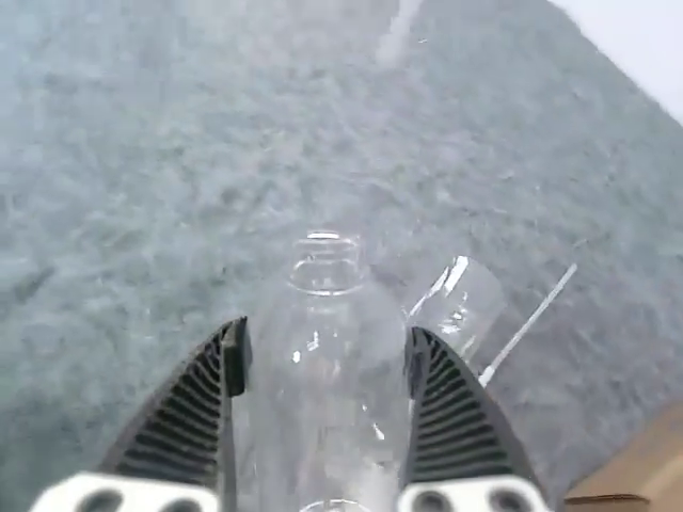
The depth at the point at (x=115, y=38) is 30 cm.
Of the point at (x=124, y=409) and the point at (x=377, y=146), the camera is farther from the point at (x=377, y=146).
Straight-line distance, the point at (x=124, y=409) to the point at (x=79, y=163): 13 cm.
The distance between the camera and the point at (x=136, y=47) comes out to 30 cm.
The range from the camera to the point at (x=258, y=136) is 29 cm.
The 3D distance between the point at (x=258, y=136) and the point at (x=136, y=47) comes to 10 cm.
The distance between the lens and the point at (x=550, y=257) is 29 cm.
The distance between the camera and the point at (x=79, y=163) comes out to 25 cm.
